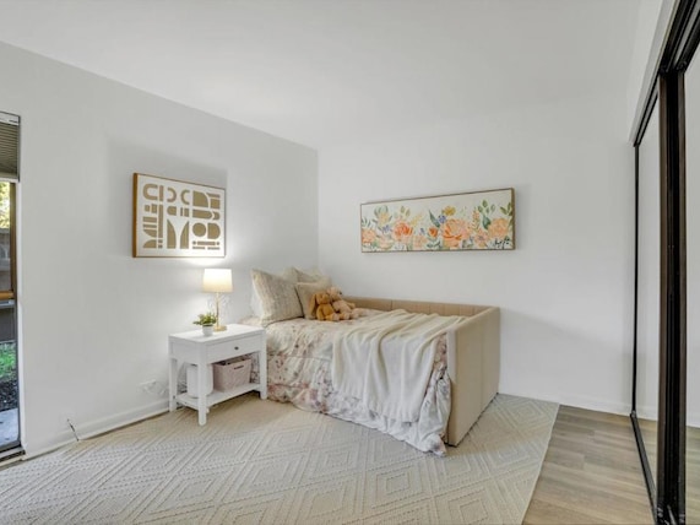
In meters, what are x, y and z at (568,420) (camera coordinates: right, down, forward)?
(1.58, 1.14, 2.71)

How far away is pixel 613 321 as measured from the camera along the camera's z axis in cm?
281

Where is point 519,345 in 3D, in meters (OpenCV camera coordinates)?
(1.45, 0.71, 3.22)

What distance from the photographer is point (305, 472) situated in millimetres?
2126

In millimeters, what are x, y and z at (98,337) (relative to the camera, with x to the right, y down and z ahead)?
(-1720, 518, 2683)

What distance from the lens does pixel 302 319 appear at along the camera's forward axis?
3.53 meters

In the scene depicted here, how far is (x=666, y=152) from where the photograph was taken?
1535mm

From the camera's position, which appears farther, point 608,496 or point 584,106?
point 584,106

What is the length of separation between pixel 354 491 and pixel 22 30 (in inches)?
119

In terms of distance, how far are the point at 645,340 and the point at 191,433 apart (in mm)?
3008

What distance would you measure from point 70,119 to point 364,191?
2.52 meters

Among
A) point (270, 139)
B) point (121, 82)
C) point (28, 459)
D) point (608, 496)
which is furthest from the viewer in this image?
point (270, 139)

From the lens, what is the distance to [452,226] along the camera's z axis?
3493 millimetres

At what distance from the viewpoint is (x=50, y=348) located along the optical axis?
2.46m

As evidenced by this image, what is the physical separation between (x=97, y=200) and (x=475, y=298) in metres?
3.05

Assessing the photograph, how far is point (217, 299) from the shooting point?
3281 mm

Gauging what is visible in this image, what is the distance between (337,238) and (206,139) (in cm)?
168

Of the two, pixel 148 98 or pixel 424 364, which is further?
pixel 148 98

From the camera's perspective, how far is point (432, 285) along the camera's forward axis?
12.1 ft

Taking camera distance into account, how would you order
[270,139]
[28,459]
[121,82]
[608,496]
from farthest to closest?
[270,139] > [121,82] > [28,459] > [608,496]

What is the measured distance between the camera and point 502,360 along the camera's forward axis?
3.30 meters

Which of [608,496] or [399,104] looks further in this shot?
[399,104]

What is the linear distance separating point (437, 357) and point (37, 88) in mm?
2960
